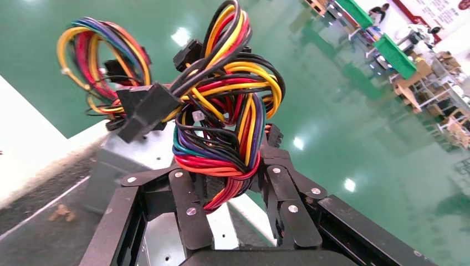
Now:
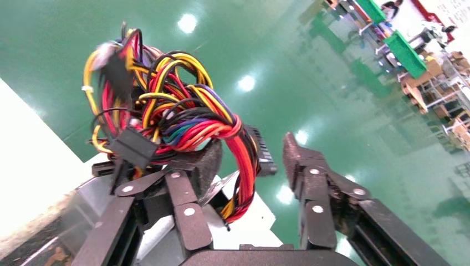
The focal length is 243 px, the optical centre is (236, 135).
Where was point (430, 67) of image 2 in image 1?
[420, 67]
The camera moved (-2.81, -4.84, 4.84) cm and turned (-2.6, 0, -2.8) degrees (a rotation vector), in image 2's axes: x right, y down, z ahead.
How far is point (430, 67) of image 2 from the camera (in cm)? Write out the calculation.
Match in image 1: (420, 67)
Lens distortion: small
With the camera's turn undone = (420, 67) rotated by (2.6, 0, 2.8) degrees = (426, 64)
Shift in x = 426 − 430 = -4 px, too small to triangulate
Depth ≈ 399.3 cm
